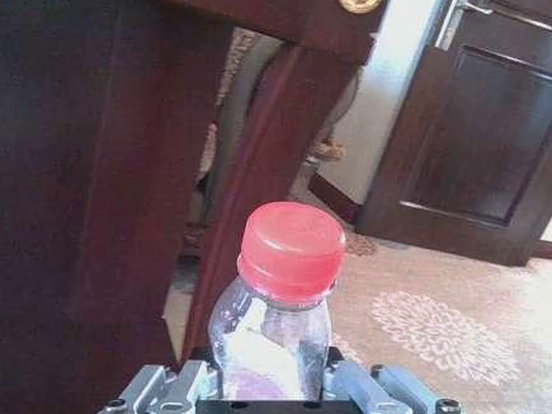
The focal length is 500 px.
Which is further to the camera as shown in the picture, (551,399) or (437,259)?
(437,259)

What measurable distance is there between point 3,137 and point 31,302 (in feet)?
0.993

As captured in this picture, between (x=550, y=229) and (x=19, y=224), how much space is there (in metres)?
2.497

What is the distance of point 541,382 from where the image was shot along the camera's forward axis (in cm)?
139.5

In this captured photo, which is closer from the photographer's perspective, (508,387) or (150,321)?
(150,321)

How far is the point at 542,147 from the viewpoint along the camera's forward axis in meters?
2.130

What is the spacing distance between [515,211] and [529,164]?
21.0 cm

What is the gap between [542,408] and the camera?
1.268 metres

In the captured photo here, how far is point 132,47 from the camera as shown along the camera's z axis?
2.500 ft

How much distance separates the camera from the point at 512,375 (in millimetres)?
1383

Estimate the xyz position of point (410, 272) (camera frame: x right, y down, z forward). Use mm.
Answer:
(500, 247, 1883)

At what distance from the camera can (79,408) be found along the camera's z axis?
72.1cm

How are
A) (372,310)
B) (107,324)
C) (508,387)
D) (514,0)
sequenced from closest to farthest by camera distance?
1. (107,324)
2. (508,387)
3. (372,310)
4. (514,0)

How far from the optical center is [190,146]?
2.805 feet

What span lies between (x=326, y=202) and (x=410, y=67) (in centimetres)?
70.6

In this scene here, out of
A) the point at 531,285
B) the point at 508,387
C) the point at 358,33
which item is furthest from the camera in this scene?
the point at 531,285

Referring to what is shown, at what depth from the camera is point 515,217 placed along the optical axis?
7.332 ft

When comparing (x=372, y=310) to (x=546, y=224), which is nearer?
(x=372, y=310)

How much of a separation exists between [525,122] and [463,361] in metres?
1.133

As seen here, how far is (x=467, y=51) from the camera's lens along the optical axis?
6.305 ft

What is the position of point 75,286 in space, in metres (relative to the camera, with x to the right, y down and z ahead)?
(-0.368, 0.145, 0.877)

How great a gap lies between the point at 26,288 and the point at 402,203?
1.599m

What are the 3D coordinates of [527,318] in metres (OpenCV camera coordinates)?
(0.896, 0.400, 1.810)
